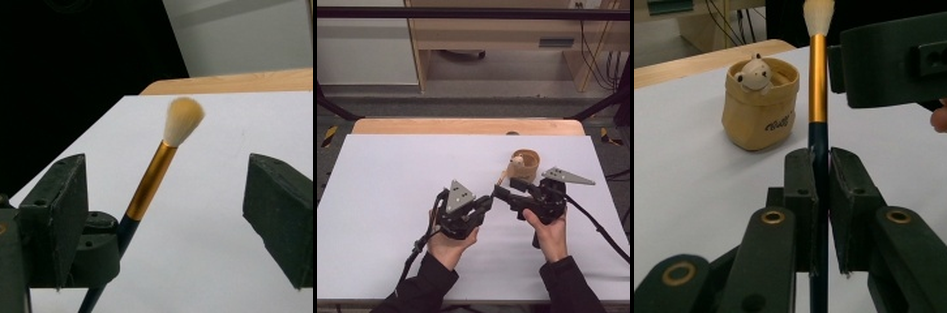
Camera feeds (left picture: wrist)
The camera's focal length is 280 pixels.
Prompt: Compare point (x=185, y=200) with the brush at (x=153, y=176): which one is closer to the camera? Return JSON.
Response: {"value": "brush at (x=153, y=176)"}

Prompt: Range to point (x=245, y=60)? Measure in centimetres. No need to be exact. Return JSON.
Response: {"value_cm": 161}

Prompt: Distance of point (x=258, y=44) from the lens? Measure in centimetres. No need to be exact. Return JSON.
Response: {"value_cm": 151}

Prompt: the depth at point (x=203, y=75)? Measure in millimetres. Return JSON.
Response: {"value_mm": 1837}

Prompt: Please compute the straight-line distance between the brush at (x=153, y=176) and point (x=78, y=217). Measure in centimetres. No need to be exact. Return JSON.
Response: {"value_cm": 3}

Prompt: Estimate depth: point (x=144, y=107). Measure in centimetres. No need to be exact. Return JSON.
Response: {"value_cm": 58}

